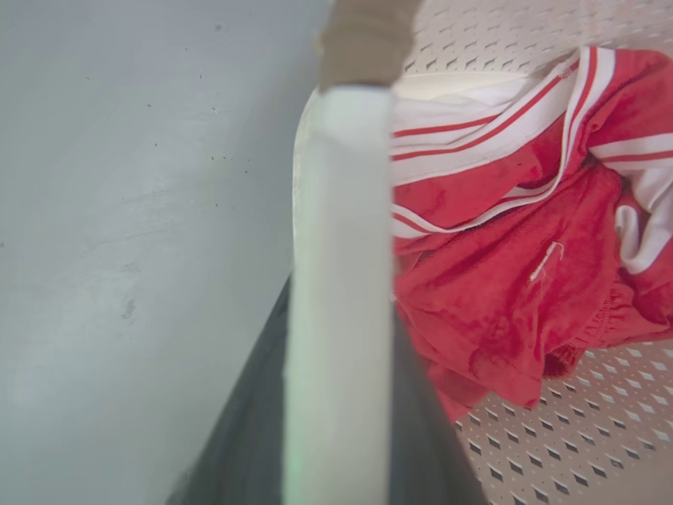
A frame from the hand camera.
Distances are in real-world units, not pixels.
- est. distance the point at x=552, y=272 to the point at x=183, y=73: 29.8cm
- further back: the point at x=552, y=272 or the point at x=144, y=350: the point at x=144, y=350
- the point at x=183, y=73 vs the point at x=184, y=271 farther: the point at x=184, y=271
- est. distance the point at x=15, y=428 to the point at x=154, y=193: 25.1cm
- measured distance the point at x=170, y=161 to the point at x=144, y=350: 16.8cm
